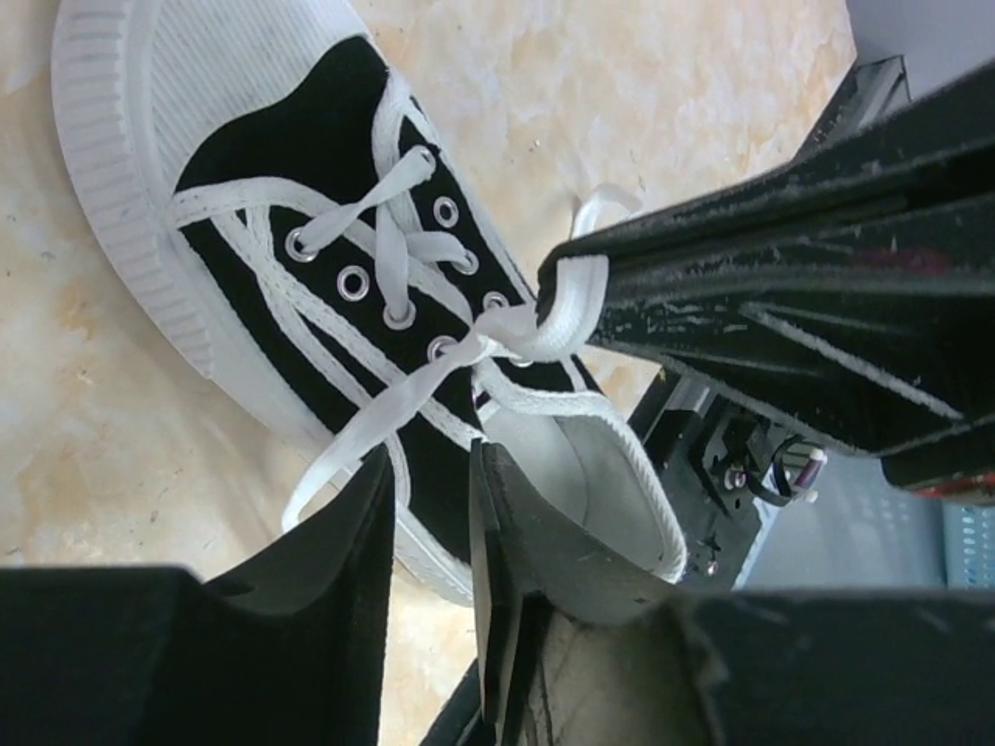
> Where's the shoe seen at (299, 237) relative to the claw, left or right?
left
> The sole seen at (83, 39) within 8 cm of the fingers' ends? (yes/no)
no
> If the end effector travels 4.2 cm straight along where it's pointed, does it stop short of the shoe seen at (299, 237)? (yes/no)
yes
